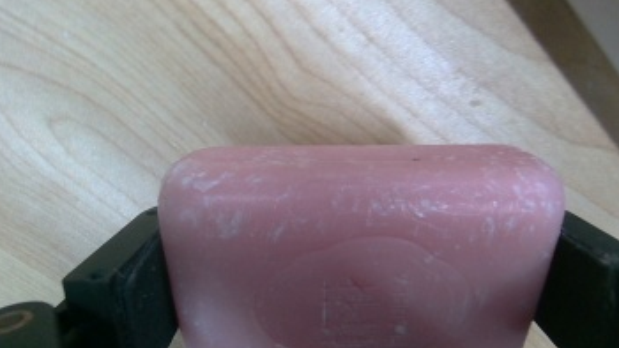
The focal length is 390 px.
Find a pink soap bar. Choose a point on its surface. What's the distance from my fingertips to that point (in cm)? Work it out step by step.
Where the fingertips would meet: at (360, 230), depth ~ 11.2 cm
Pink soap bar: at (359, 255), depth ~ 6.7 cm
Ahead = object depth - fingertip depth = 6.7 - 11.2 = -4.5 cm
Right of the fingertips ~ -0.4 cm
Down from the fingertips ~ 0.2 cm
Total distance = sqrt(ahead**2 + right**2 + down**2) = sqrt((-4.5)**2 + (-0.4)**2 + 0.2**2) = 4.5 cm
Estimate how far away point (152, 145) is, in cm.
11.8
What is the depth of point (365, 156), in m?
0.069
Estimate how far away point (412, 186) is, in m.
0.064
